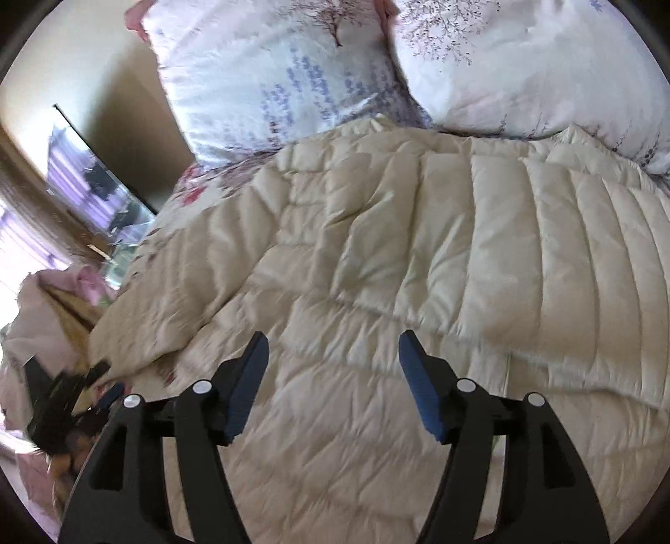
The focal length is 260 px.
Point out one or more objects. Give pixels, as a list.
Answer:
- dark screen [92, 184]

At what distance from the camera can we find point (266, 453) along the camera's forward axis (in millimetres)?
183

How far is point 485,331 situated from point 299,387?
0.491 feet

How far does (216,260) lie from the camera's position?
11.15 inches

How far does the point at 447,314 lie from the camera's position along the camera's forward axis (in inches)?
6.76

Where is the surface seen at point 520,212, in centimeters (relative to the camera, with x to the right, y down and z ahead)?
(16.0, -5.6, 17.5)

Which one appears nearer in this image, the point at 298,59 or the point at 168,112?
the point at 298,59

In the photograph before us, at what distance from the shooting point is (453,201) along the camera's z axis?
205mm

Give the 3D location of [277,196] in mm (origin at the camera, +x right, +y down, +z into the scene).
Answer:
(-69, -95, 285)

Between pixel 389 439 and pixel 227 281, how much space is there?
0.23 meters

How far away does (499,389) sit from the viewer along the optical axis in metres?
0.14

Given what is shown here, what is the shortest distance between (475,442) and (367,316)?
143mm

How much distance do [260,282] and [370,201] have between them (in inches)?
5.40

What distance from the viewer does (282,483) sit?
166mm

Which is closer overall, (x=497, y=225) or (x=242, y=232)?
(x=497, y=225)

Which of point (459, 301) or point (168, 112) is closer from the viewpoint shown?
point (459, 301)

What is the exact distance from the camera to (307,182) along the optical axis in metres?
0.27

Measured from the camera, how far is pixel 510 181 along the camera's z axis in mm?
187
